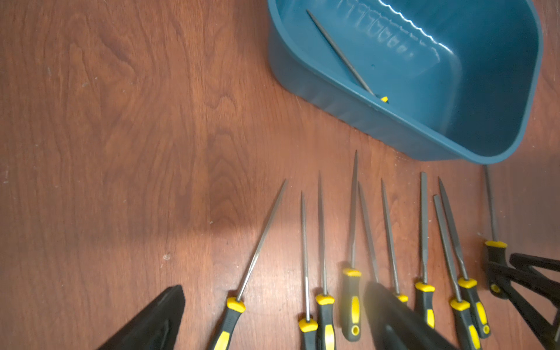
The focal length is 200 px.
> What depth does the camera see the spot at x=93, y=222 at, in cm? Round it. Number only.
16
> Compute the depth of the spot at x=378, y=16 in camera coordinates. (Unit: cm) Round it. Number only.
22
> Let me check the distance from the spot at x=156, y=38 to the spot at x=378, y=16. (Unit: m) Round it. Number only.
0.23
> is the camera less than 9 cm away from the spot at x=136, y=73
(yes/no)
No
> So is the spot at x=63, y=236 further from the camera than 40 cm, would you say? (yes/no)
No
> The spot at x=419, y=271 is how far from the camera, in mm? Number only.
223
